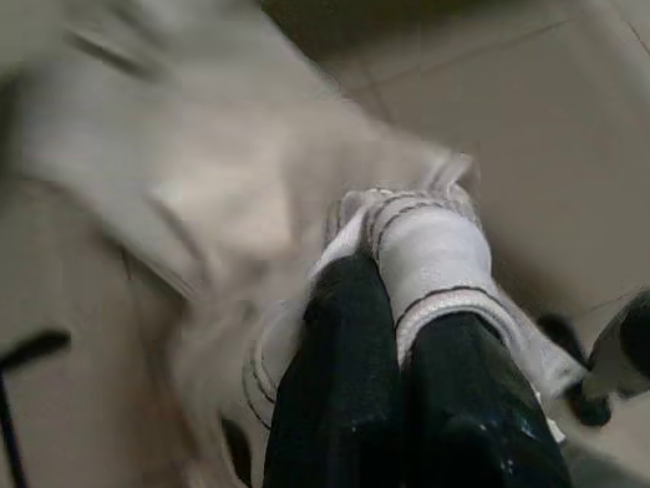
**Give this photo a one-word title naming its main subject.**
Cloth

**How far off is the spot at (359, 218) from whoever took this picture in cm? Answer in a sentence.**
It's 11 cm away.

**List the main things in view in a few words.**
white cloth, black gripper fingers, tiled surface

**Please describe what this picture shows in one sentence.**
Two black gripper fingers are against a white cloth with dark stitched or striped lines, part of it blurred, above a pale tiled surface.

